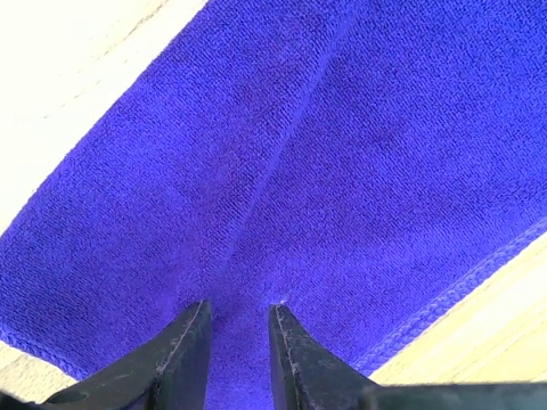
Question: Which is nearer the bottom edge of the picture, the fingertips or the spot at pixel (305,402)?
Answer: The spot at pixel (305,402) is closer to the bottom edge than the fingertips.

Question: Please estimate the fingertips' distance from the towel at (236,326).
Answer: My estimate: 3.1 cm.

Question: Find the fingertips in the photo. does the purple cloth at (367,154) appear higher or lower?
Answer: The purple cloth at (367,154) is higher in the photo.

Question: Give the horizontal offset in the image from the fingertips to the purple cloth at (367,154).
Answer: 4.6 cm right.

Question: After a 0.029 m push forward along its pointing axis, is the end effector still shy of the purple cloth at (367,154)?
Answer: Yes

